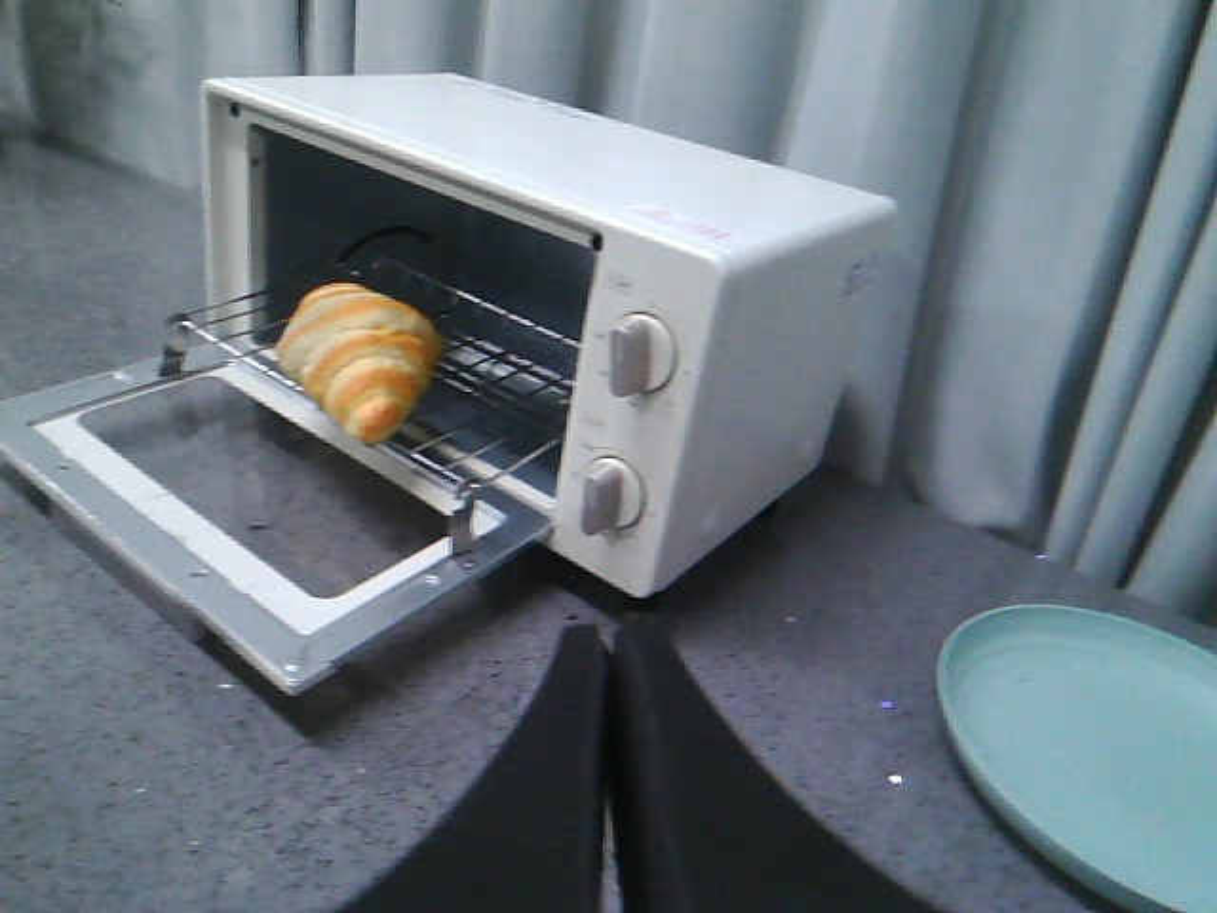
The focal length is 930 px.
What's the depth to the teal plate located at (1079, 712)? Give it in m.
0.479 metres.
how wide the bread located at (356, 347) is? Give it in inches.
3.3 inches.
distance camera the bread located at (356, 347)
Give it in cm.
47.7 centimetres.
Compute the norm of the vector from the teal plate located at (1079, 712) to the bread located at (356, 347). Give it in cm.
41.4 centimetres.
